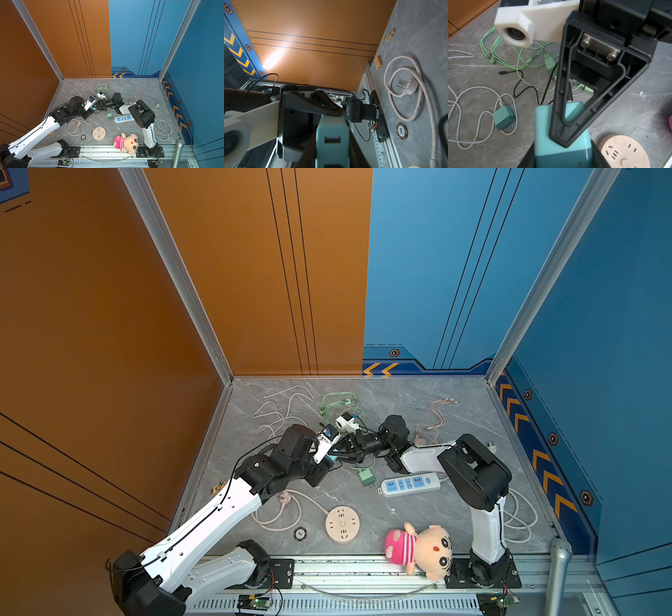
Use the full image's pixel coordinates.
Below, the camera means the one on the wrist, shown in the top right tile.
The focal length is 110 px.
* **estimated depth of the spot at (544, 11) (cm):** 9.8
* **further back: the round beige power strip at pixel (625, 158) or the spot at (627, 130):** spot at (627, 130)
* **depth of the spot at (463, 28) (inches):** 16.3
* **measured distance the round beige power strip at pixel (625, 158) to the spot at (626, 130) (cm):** 6.1
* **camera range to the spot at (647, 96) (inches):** 10.7
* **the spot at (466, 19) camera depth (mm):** 439
